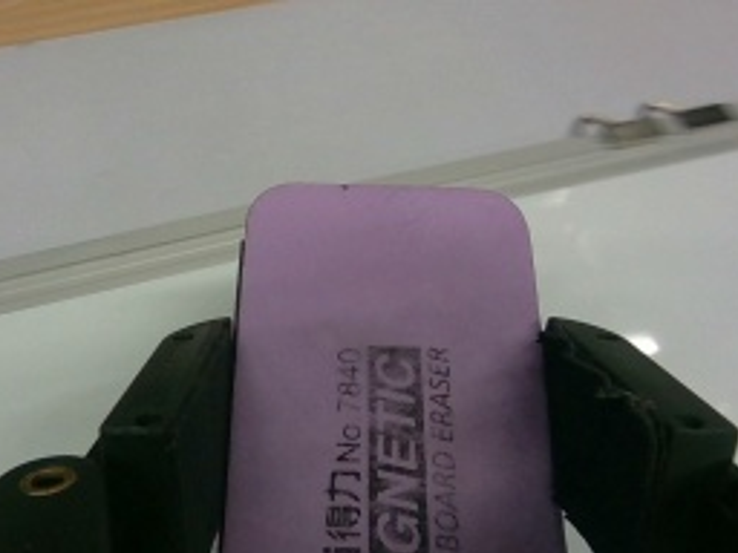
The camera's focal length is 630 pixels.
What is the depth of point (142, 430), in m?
0.067
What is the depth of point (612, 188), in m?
0.187
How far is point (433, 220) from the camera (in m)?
0.099
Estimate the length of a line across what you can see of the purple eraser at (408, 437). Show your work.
True size ≈ 4.3 cm
Edge pixels: (234, 437), (546, 437)
Size in pixels = 546 - 234 = 312 px
